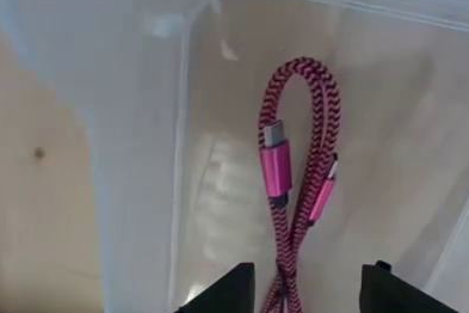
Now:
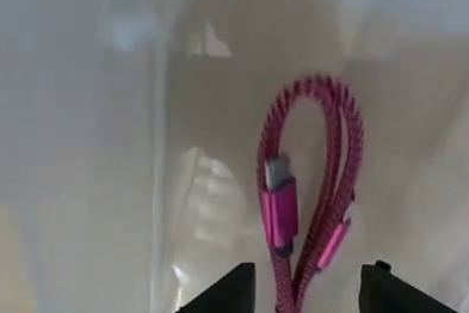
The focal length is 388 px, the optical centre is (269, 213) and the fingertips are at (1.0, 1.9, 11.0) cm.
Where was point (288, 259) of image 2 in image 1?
[284, 210]
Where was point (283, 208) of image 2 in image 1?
[279, 163]
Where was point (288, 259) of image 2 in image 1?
[284, 210]
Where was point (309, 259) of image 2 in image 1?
[303, 212]
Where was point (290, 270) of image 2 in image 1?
[287, 220]
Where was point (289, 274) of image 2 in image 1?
[286, 223]
